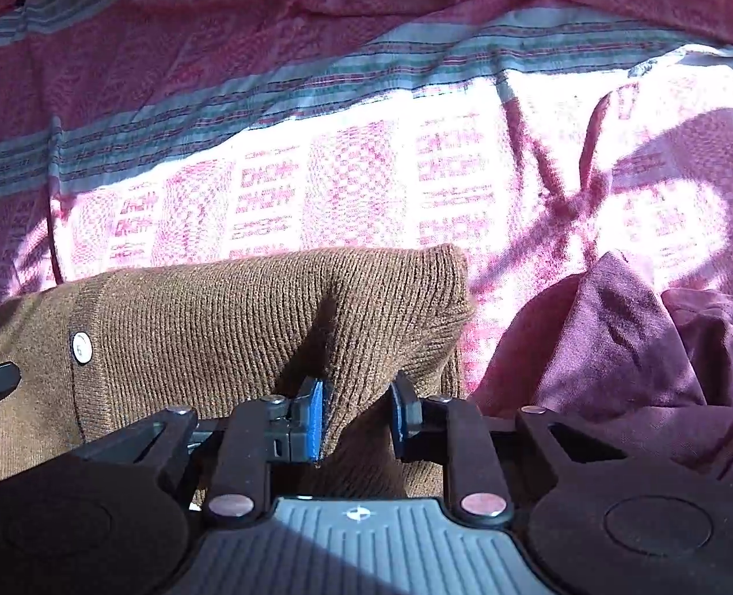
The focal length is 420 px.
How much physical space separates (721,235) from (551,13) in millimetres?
180

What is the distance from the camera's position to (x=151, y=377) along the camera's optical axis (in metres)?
0.170

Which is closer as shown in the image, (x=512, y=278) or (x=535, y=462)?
(x=535, y=462)

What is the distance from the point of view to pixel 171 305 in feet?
0.562

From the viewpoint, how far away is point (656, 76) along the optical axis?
194 mm

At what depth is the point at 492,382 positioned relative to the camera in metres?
0.180

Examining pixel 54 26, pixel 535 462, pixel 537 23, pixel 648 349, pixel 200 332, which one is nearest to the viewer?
pixel 535 462

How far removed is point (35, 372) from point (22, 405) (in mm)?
33

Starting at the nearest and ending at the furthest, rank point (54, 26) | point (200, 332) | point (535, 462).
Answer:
point (535, 462) → point (200, 332) → point (54, 26)

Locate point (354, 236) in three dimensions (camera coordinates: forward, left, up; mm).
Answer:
(220, 6, 31)

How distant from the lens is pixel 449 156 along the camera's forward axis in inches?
8.63

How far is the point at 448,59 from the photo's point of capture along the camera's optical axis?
0.772 ft

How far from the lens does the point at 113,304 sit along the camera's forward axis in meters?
0.180

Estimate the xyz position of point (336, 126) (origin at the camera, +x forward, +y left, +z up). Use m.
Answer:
(0.244, 0.018, 0.102)

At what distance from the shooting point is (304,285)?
0.155 m

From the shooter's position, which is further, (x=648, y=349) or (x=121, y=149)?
(x=121, y=149)

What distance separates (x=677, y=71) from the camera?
19.0cm

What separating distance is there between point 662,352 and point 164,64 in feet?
1.369

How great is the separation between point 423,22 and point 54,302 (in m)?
0.290

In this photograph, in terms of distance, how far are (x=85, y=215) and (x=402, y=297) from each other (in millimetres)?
290

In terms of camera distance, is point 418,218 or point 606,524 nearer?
point 606,524

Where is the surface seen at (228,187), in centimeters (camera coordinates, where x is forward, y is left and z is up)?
(25.1, 8.5, 6.8)

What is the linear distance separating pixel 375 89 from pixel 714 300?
0.219 m
